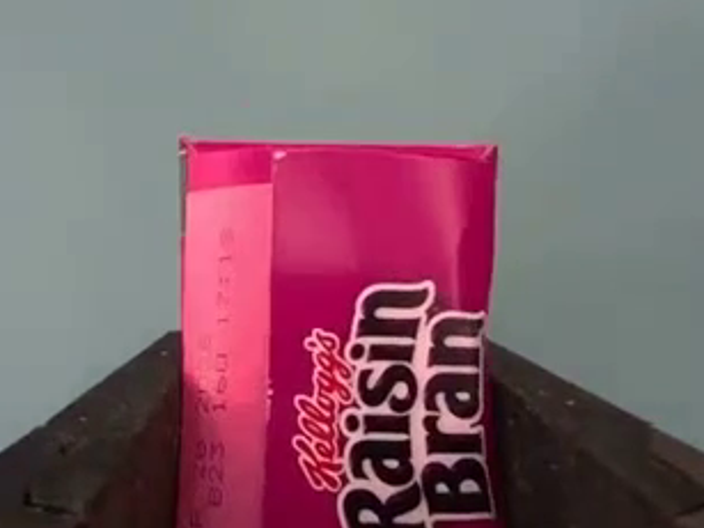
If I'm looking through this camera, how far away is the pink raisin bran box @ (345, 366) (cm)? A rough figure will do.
Close to 9 centimeters.

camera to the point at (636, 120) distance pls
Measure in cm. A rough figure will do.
I'd say 26 centimeters.

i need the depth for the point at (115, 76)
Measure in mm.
Somewhere near 242 millimeters.

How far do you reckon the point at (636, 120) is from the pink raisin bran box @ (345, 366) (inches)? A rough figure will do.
Best guess: 8 inches.

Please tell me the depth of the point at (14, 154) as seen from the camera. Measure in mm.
Around 235 millimeters.

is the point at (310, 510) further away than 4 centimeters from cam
yep

